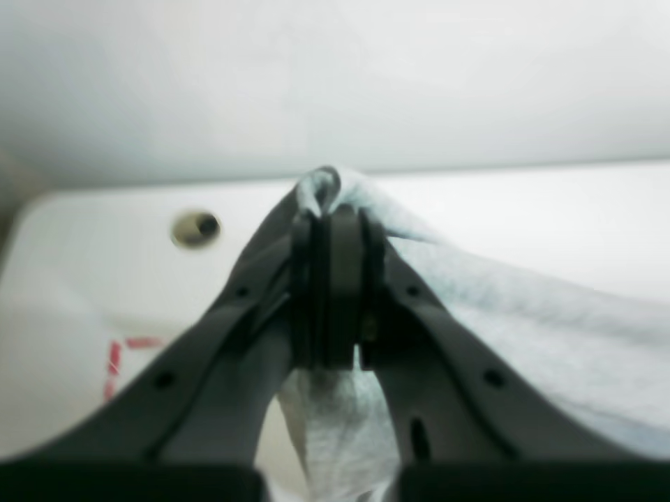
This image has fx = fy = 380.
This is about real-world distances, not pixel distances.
distance from the point at column 35, row 80 to the point at column 336, row 83 is roughly 35.3 cm
Given the point at column 261, row 151 and the point at column 261, row 22, the farther one from the lens is the point at column 261, row 151.
Of the point at column 35, row 80 and the point at column 658, row 110, nearest the camera position is the point at column 35, row 80.
